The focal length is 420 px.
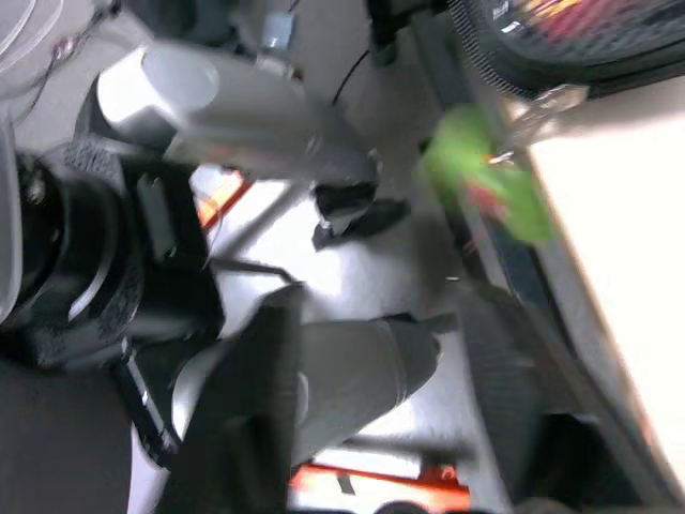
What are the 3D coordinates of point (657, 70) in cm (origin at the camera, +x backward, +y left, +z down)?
(-14.4, -11.0, -6.4)

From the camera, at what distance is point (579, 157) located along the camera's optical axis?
0.16 meters

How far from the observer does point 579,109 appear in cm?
16.1

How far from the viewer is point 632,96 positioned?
15.1cm

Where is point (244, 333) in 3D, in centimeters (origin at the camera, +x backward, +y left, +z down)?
(-8.1, 1.8, 1.5)

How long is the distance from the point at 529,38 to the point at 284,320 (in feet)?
0.53

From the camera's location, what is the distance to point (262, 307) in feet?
0.29

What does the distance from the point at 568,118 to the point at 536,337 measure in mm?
123

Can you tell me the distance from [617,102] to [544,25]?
4.0cm

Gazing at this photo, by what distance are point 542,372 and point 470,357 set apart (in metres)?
0.02

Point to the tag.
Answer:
[483,177]

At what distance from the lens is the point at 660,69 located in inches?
5.65

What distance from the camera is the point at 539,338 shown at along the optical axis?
0.256 ft

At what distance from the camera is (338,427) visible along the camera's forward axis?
0.31 m

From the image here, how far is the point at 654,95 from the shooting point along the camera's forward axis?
14.8 cm
